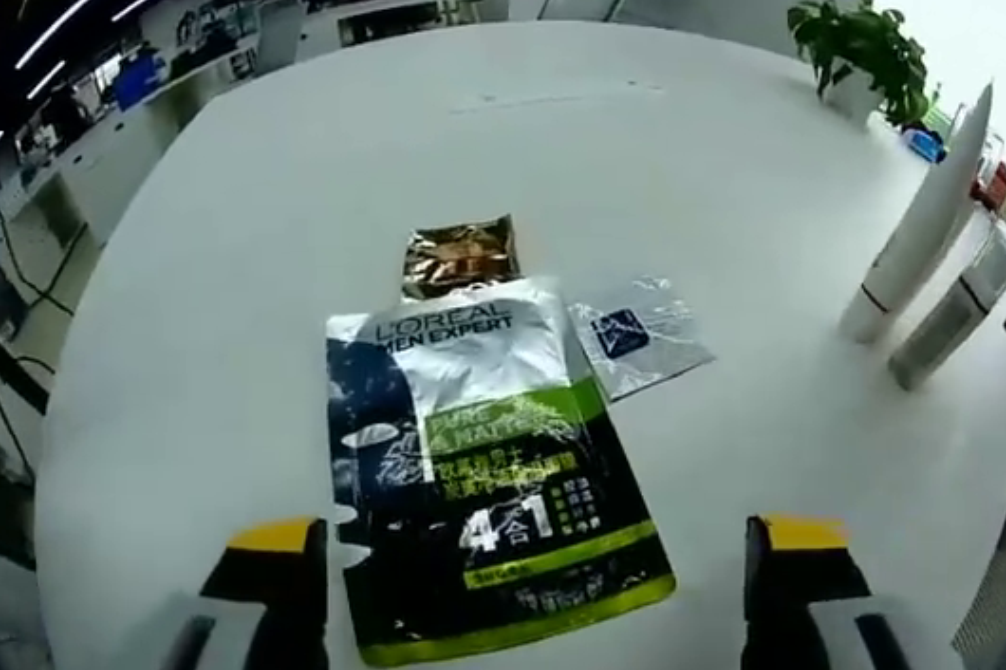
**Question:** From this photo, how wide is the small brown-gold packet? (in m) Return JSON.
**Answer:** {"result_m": 0.065}

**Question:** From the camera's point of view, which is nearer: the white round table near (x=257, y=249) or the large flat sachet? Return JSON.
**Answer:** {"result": "large flat sachet"}

